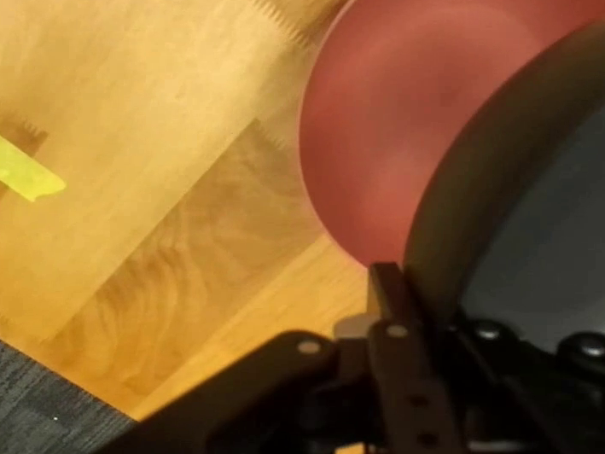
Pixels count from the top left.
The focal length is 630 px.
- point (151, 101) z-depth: 334 mm
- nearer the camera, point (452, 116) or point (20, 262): Point (452, 116)
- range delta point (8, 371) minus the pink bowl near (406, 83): 1052 mm
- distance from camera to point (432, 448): 86 mm
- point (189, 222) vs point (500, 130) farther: Point (189, 222)
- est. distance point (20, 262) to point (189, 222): 111 mm
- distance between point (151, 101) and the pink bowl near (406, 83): 134 mm
